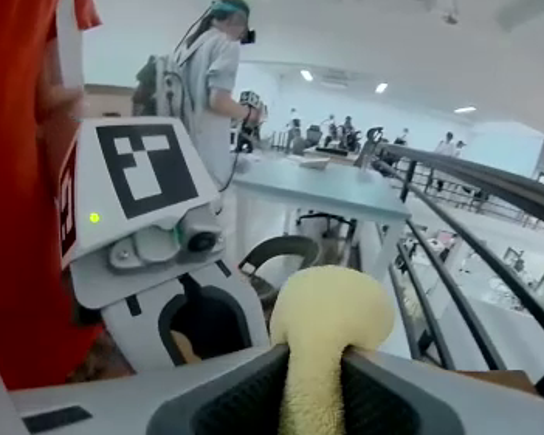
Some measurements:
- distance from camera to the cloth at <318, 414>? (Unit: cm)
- 7.9 cm
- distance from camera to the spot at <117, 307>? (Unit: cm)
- 10.9 cm
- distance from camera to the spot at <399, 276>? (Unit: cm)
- 128.0 cm
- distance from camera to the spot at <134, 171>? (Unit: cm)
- 12.2 cm
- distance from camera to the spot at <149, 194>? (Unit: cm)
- 12.5 cm
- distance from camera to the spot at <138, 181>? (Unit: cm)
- 12.3 cm
